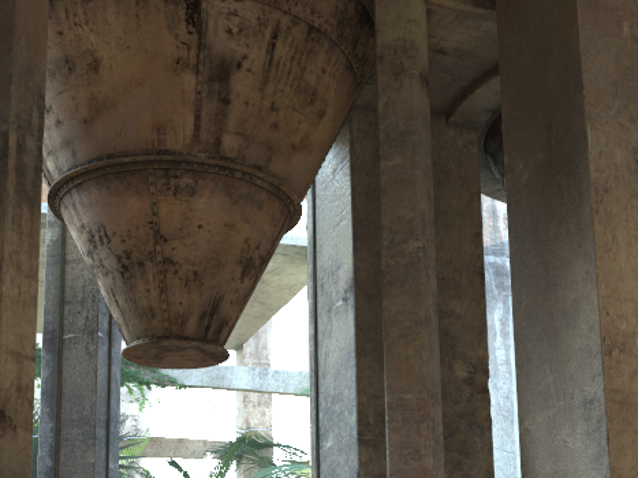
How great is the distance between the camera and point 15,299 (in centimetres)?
763

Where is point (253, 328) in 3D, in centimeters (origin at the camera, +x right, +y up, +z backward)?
(-291, -401, -5402)

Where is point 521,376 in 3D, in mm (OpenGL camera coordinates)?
(1398, -943, -8212)

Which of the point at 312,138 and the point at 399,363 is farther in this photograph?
the point at 312,138

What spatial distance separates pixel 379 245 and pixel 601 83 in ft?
11.6

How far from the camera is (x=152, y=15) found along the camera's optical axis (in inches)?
355

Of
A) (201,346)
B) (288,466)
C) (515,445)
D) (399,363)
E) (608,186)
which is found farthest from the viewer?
(515,445)

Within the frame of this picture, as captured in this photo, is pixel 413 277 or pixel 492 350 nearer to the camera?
pixel 413 277

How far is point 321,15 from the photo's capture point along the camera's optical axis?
951 cm

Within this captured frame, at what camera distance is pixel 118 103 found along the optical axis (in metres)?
9.11

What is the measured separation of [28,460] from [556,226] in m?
3.71

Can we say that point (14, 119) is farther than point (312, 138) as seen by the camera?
No

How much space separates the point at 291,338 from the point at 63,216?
1660 centimetres

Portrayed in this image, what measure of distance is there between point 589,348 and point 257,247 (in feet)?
10.1

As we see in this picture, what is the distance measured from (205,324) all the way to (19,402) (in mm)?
2093

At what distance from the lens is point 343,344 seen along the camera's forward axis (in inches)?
431

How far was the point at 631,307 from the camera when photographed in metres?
7.49

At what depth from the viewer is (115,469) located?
128ft

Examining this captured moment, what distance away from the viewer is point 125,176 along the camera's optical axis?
9155 millimetres

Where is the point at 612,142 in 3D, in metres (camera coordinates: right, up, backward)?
(1.92, 0.63, -7.88)

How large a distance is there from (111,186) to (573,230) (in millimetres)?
3477

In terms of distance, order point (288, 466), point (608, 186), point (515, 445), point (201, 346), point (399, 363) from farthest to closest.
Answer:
point (515, 445)
point (288, 466)
point (201, 346)
point (399, 363)
point (608, 186)

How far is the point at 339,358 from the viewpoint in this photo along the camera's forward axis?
10999 millimetres
